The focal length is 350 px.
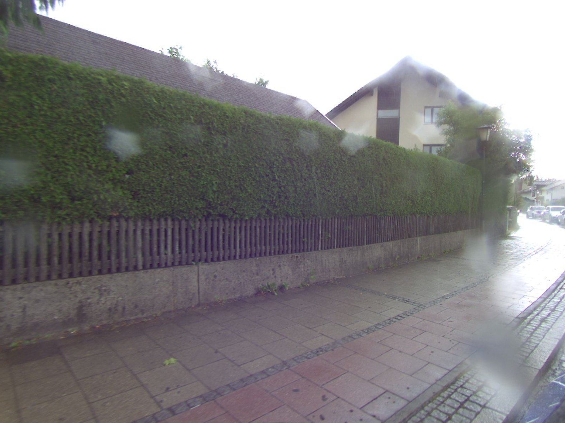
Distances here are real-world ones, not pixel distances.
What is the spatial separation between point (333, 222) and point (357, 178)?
3.33 feet

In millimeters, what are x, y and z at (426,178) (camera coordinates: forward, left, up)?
(8876, -3635, 817)

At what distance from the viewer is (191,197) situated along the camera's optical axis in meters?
4.26

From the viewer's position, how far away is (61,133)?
3369mm

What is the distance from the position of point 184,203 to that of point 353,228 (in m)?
3.56

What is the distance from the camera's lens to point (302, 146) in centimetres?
557

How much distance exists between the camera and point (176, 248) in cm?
427

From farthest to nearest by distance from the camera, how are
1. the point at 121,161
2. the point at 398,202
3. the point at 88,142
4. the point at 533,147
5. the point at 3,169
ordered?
the point at 533,147 > the point at 398,202 > the point at 121,161 > the point at 88,142 > the point at 3,169

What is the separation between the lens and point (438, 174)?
31.3 ft

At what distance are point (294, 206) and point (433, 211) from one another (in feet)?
18.2

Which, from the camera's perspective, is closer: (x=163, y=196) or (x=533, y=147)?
(x=163, y=196)

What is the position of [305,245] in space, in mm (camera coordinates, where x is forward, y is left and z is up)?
(5771, -383, -532)

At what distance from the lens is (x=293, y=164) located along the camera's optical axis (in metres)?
5.39

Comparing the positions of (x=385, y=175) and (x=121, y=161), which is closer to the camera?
(x=121, y=161)

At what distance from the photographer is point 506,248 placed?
11.0 m

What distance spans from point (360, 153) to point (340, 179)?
0.84 metres

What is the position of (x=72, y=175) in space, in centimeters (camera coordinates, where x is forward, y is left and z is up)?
(345, 207, 35)

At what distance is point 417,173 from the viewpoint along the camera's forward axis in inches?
335

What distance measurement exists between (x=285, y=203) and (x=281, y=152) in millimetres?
742

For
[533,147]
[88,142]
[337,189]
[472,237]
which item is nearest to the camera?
[88,142]

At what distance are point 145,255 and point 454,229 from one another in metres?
9.66

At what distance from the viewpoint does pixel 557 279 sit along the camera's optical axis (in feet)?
21.8

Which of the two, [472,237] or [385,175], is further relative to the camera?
[472,237]
